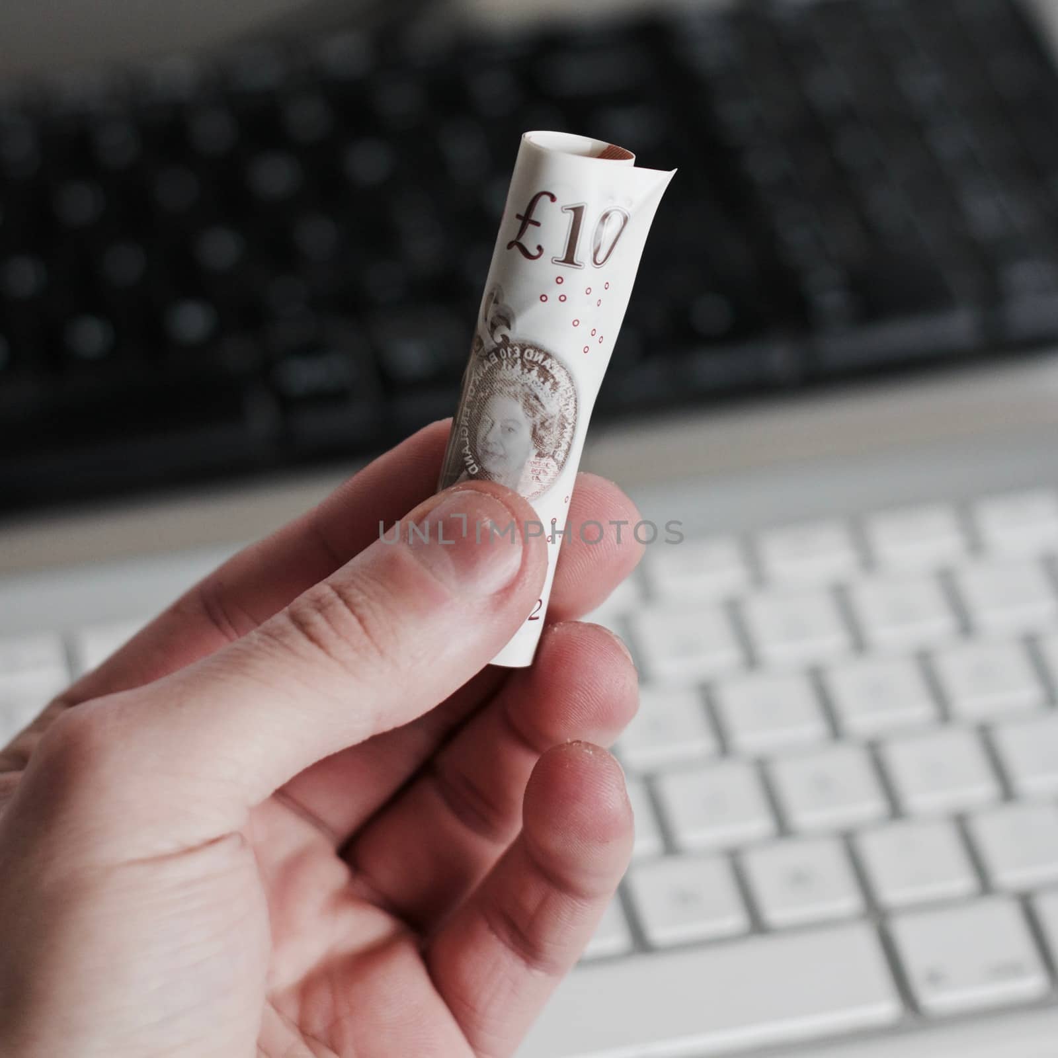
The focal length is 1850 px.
Query: Tell me the distance from the camera to the rolled banknote. (Unit: centimeters)
Result: Somewhere near 24.3 centimetres.
Query: As seen in the photo, which lies farther from the camera: the spot at (1016, 410) or the keyboard key at (968, 957)?
Result: The farther one is the spot at (1016, 410).
Query: Estimate how far the keyboard key at (968, 957) lies from the rolled banknote at (548, 331) in the physical scene. (Unit: centimeters)
Result: ~11.3 centimetres
Query: How far from the spot at (369, 768) is the spot at (1016, 410), in centimeters?
Result: They're about 13.6 centimetres apart.
Query: Measure how much further back the spot at (369, 768) is relative to the spot at (12, 834). (Unit: centimeters)
Result: It's 7.1 centimetres farther away.
